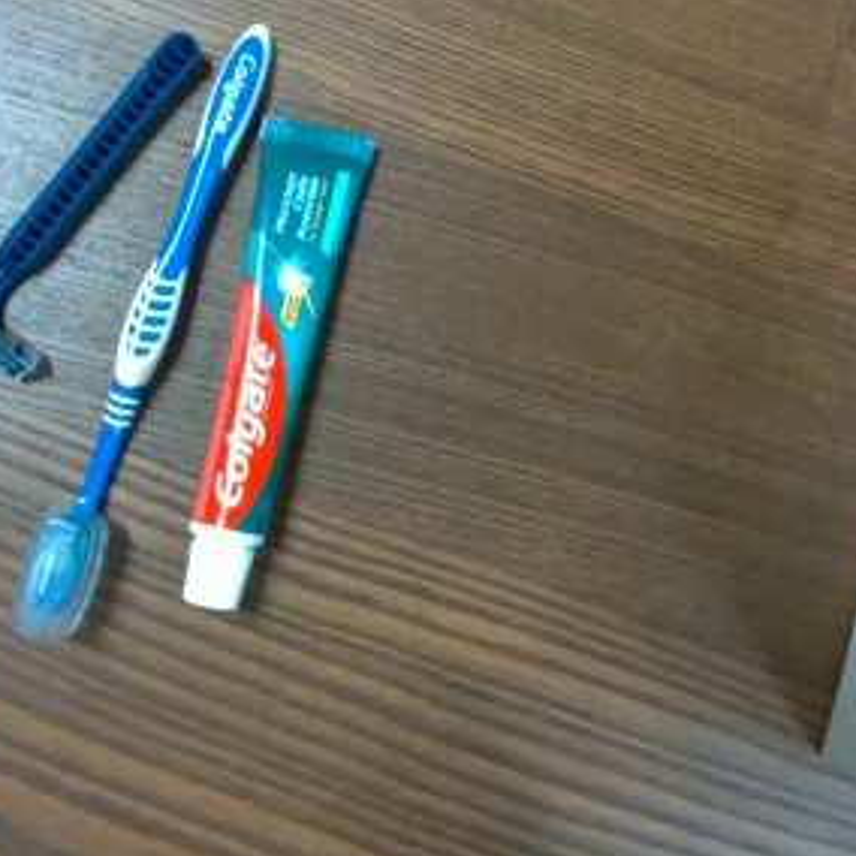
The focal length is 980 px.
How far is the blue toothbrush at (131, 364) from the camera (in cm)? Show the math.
Physical size ≈ 18.4 cm
Edge pixels: (40, 636), (245, 30)
Size in the image = √((245 − 40)² + (636 − 30)²) = 640 px
Depth = focal length × physical size ÷ size in the image = 980 × 18.4 ÷ 640 = 28.2 cm
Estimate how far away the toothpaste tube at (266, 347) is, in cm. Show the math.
Physical size ≈ 14.4 cm
Edge pixels: (202, 607), (322, 127)
Size in the image = √((322 − 202)² + (607 − 127)²) = 495 px
Depth = focal length × physical size ÷ size in the image = 980 × 14.4 ÷ 495 = 28.5 cm
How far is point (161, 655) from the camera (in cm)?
28.5
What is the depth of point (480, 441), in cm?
30.0
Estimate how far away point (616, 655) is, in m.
0.30
